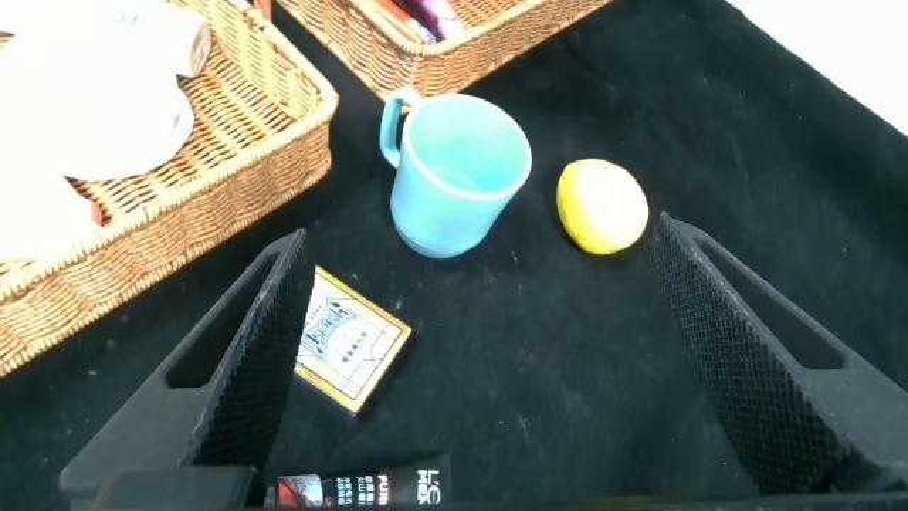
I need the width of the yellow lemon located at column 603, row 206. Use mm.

That'd be about 68 mm.

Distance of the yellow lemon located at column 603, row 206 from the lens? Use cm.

Roughly 34.5 cm.

